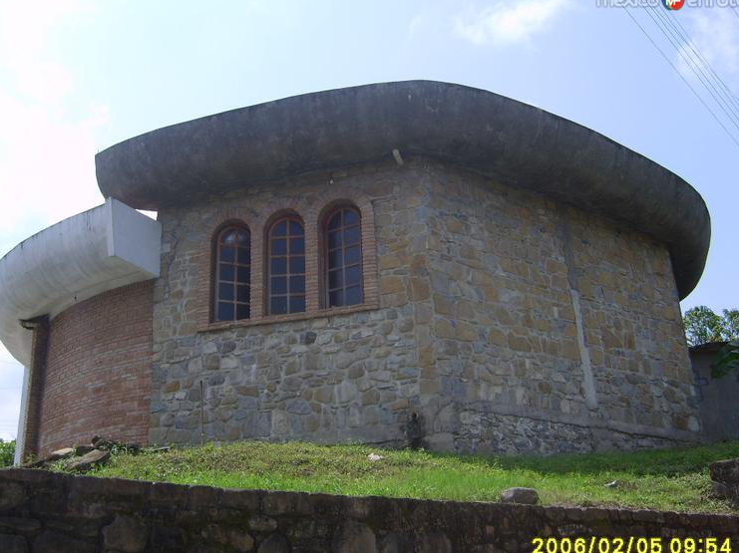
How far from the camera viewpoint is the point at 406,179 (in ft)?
39.9

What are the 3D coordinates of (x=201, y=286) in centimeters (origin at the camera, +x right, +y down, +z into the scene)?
(-253, 15, 1254)

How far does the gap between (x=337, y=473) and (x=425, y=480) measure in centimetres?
107

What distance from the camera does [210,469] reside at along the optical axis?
26.4 feet

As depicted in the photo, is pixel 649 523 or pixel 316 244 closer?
pixel 649 523

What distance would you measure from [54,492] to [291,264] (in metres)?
8.69

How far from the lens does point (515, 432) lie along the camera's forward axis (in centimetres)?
1142

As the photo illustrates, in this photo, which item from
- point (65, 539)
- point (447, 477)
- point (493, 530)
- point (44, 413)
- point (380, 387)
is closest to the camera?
point (65, 539)

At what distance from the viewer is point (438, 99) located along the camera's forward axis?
11730mm

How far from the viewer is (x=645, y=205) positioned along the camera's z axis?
1423cm

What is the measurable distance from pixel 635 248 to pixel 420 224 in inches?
202

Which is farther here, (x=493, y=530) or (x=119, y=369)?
(x=119, y=369)

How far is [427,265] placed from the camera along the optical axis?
1154 centimetres

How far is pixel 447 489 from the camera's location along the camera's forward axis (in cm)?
660

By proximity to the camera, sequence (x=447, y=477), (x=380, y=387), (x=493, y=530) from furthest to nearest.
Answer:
(x=380, y=387), (x=447, y=477), (x=493, y=530)

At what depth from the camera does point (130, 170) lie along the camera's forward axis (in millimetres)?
12836

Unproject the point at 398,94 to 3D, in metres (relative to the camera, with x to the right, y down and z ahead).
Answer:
(0.41, -2.56, 11.67)

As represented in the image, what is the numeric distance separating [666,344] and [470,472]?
752 cm

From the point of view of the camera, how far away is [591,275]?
541 inches

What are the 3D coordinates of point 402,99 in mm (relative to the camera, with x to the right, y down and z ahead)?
(461, -2485, 11650)

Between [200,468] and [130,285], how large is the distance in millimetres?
5772

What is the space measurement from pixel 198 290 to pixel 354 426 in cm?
331

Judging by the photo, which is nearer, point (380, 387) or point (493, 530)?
point (493, 530)
